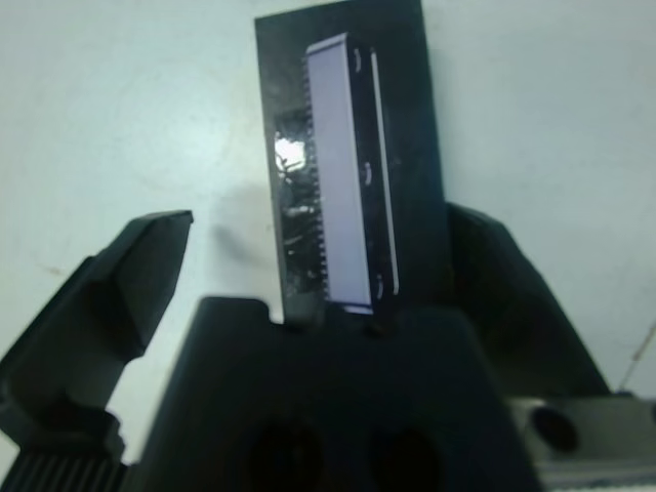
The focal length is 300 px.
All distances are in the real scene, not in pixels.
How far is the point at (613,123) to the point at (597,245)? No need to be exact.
4 cm
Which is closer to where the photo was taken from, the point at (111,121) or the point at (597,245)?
the point at (597,245)
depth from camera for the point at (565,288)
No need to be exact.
11 cm
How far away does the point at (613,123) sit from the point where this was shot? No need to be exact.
10 cm
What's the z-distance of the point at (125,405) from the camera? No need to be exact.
13 cm
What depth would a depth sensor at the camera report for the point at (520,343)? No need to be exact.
7 cm
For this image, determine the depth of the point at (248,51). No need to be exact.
12 cm
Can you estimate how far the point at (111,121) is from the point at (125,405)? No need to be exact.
12 cm
